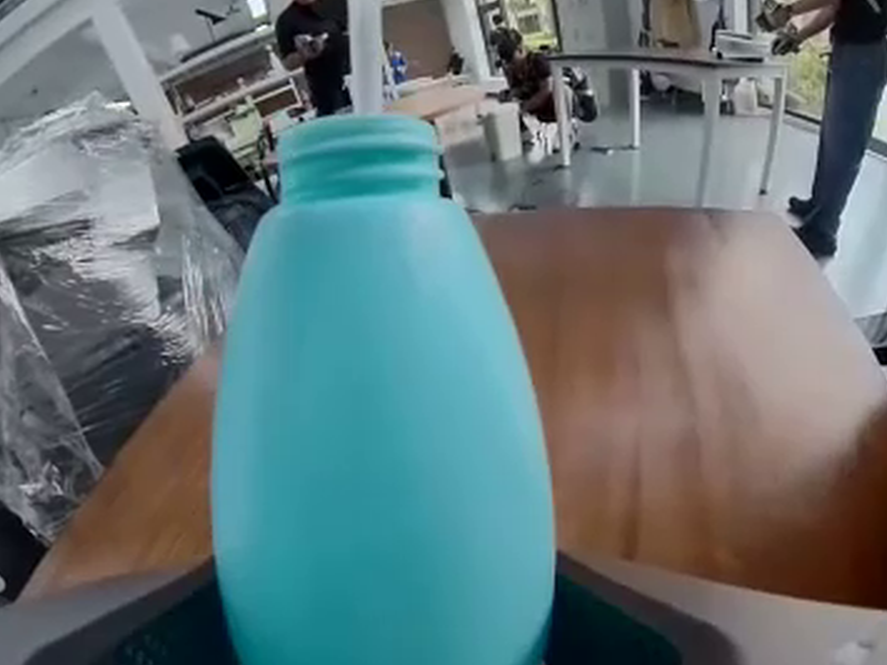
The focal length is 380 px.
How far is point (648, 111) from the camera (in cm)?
302.0
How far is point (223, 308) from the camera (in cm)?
60.6
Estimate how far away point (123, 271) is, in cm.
40.8
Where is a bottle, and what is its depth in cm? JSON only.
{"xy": [383, 498], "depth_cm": 5.1}
